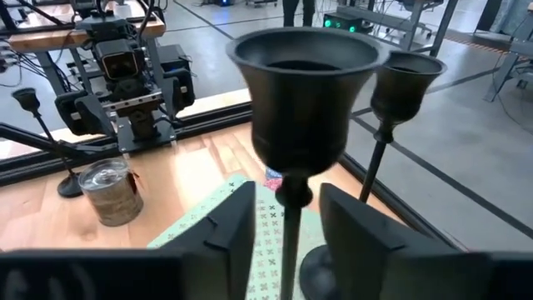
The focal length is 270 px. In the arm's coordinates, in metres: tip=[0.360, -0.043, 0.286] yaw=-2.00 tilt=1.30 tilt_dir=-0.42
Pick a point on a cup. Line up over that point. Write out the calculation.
Cup: at (303, 92)
Spot straight below the gripper: below the picture
Offset right in the picture ≈ 0.001 m
Offset up in the picture ≈ -0.012 m (measured in the arm's xy plane; from this camera angle, the point appears above the landing spot)
Picture right, in the arm's axes = (cos(yaw), sin(yaw)) = (cos(-2.00), sin(-2.00)) = (-0.416, -0.909)
Picture up, in the arm's axes = (-sin(yaw), cos(yaw)) = (0.909, -0.416)
Move = offset right * picture right + offset up * picture up = 0.001 * (-0.416, -0.909) + (-0.012) * (0.909, -0.416) = (-0.011, 0.004) m
Goal = tip + move = (0.360, -0.043) + (-0.011, 0.004) = (0.349, -0.039) m
Distance to move = sqrt((-0.011)^2 + 0.004^2) = 0.012 m
Lined up to begin with (within 0.02 m)? 0.012 < 0.02, so yes
